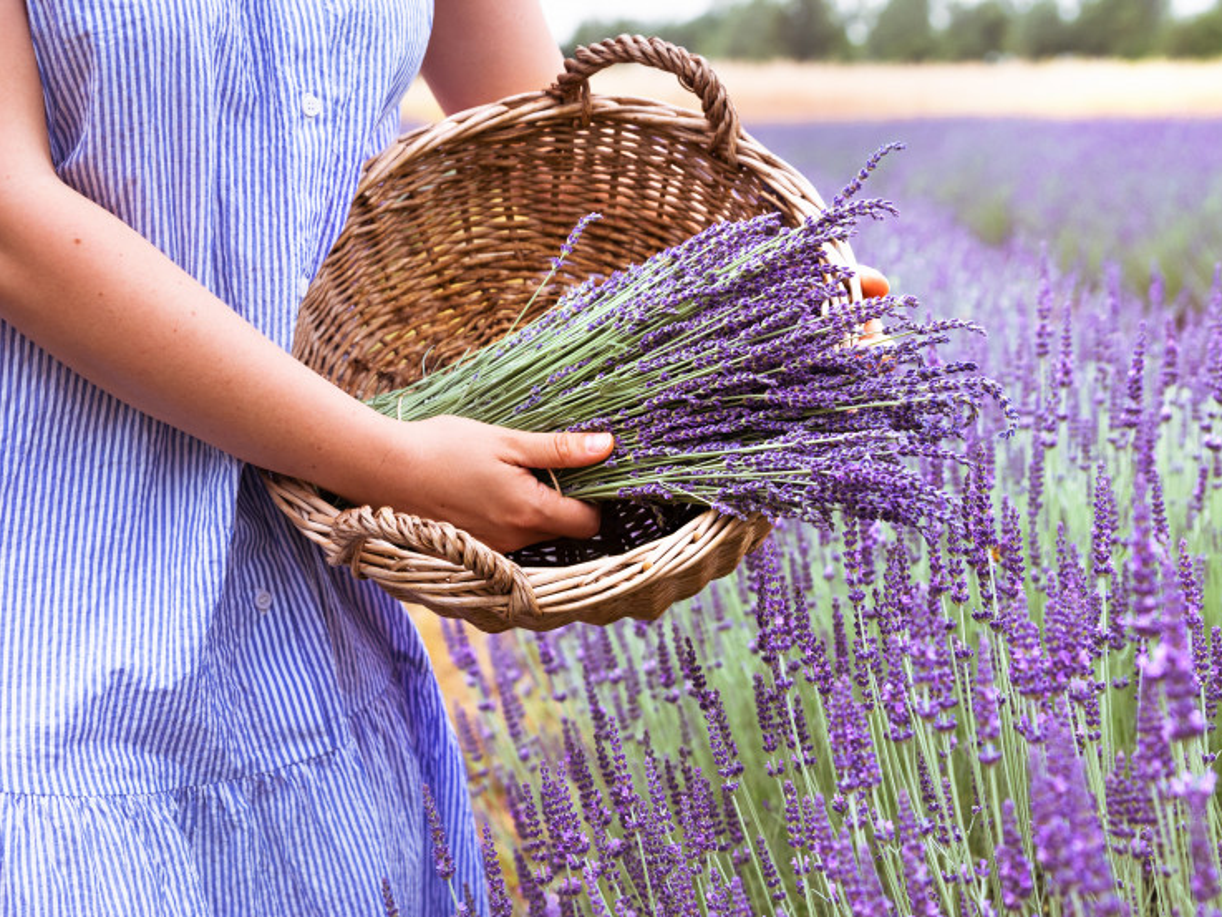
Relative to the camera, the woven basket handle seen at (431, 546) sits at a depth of 874 millimeters.
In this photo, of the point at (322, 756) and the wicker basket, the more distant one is the wicker basket.
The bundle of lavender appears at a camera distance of 936 millimeters.
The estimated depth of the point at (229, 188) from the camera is 940 millimeters.
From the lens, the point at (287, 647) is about 987 millimeters away.
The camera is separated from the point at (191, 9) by 887 millimeters.
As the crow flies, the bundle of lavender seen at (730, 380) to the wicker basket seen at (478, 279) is 310 millimeters.
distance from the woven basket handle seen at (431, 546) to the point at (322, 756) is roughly 186 millimeters
